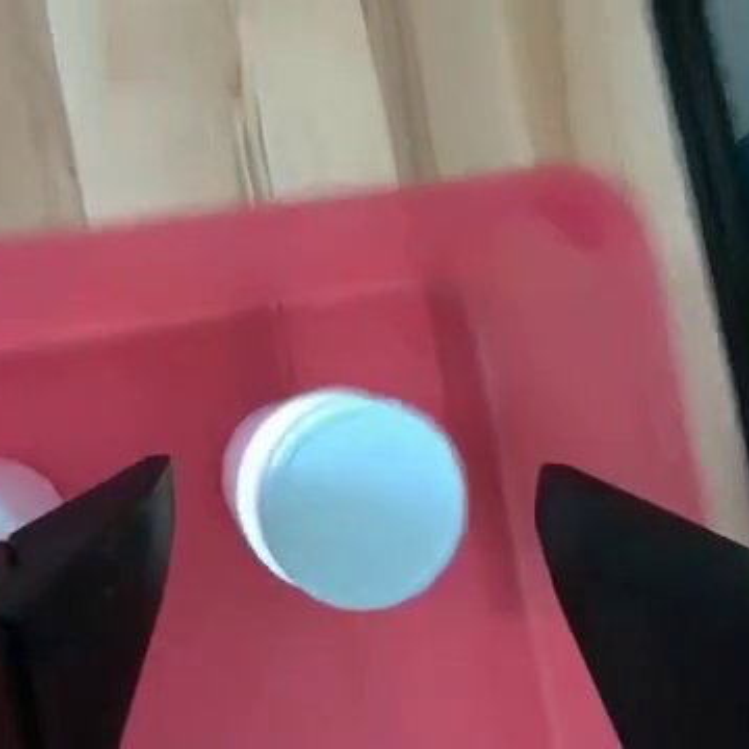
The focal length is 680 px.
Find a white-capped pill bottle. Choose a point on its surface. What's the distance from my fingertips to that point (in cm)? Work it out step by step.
Where the fingertips would meet: at (369, 498), depth ≈ 11.0 cm
White-capped pill bottle: at (348, 496), depth ≈ 11.3 cm
Ahead = object depth - fingertip depth = 11.3 - 11.0 = 0.3 cm
Right of the fingertips ≈ -0.3 cm
Down from the fingertips ≈ 0.0 cm
Distance = sqrt(ahead^2 + right^2 + down^2) = sqrt(0.3^2 + (-0.3)^2 + 0.0^2) = 0.4 cm
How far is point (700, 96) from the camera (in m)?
0.215
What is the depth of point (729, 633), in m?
0.066
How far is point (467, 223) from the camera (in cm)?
15.9
